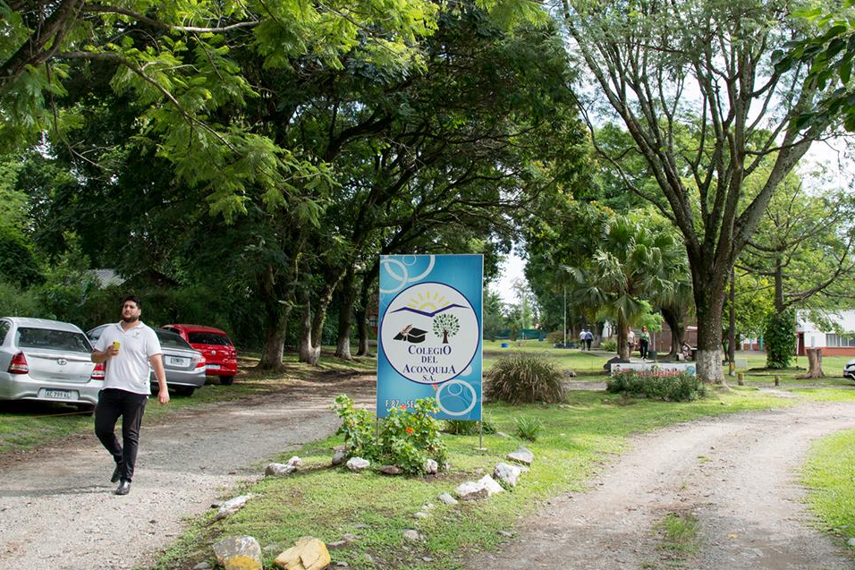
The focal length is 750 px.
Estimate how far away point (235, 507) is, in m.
6.139
